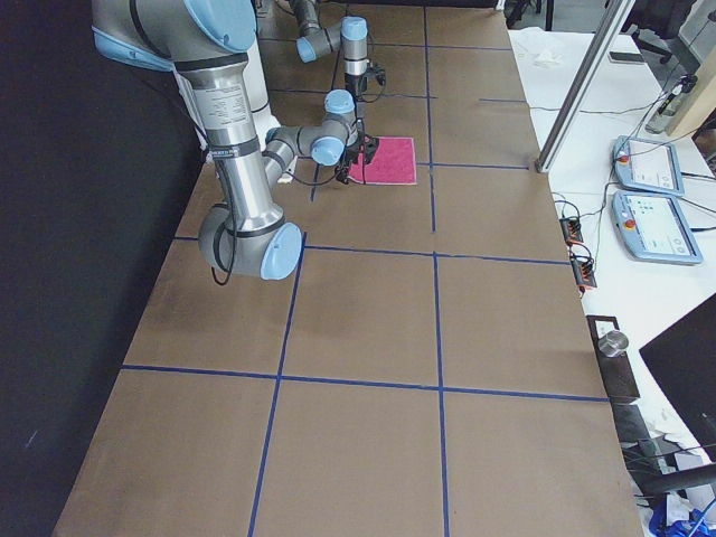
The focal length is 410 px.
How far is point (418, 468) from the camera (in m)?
0.910
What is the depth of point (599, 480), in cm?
89.1
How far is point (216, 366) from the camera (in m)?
1.041
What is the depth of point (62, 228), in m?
0.901
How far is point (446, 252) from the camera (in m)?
1.250
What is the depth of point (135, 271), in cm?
124.9
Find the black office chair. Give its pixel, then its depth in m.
(665, 20), 2.976 m
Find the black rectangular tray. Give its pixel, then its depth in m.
(620, 382), 1.058 m
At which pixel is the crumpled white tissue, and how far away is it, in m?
(547, 62), 2.038 m
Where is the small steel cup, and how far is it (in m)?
(613, 344), 1.097 m
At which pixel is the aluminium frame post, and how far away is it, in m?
(612, 27), 1.025 m
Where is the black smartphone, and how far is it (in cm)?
(619, 56), 205.2 cm
